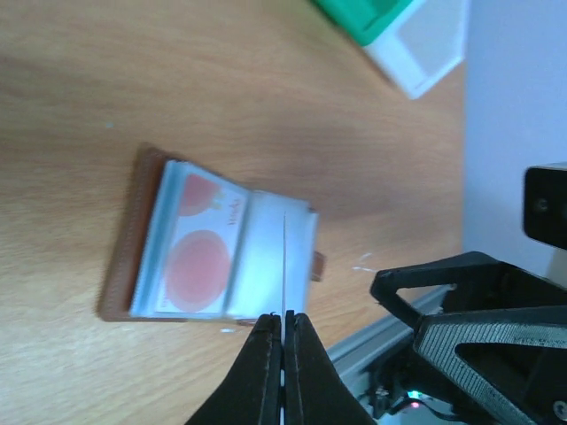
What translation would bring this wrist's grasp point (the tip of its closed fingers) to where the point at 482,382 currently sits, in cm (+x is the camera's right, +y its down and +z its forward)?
(8.2, 3.6, 4.5)

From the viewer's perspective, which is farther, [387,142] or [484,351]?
[387,142]

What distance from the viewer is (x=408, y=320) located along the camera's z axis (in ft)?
0.666

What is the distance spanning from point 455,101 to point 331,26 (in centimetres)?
38.0

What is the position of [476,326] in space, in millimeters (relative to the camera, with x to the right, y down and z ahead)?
(78, 46, 136)

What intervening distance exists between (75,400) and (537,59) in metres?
0.788

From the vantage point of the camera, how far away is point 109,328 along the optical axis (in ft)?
0.653

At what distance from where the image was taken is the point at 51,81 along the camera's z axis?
0.174m

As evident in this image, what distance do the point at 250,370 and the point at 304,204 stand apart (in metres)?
0.237

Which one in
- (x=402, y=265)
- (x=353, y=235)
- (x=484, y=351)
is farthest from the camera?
(x=402, y=265)

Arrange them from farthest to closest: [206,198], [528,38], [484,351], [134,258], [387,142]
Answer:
[528,38] → [387,142] → [206,198] → [134,258] → [484,351]

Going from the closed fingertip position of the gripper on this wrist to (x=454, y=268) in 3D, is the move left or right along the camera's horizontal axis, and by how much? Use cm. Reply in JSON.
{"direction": "right", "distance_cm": 9.8}

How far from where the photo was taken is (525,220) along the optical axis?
19.6cm

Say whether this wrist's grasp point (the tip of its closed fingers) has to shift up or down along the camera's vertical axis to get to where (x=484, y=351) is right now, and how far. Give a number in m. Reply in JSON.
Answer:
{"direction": "down", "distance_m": 0.042}

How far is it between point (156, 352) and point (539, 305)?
21.9cm

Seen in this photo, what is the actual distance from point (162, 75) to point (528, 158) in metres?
0.653

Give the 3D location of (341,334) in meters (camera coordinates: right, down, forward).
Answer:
(0.066, 0.135, 0.375)

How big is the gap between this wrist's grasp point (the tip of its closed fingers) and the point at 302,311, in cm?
22.0

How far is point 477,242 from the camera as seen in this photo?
26.51 inches

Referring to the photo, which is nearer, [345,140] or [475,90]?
[345,140]

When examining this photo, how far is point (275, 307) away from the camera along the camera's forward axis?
279mm

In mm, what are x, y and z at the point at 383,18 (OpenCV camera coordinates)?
(94, -175, 314)

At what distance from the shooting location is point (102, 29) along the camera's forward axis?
0.191 meters

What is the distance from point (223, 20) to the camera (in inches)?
9.81

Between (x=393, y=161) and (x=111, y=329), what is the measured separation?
1.217ft

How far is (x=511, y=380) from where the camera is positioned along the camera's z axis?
0.557ft

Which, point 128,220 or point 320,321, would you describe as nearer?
point 128,220
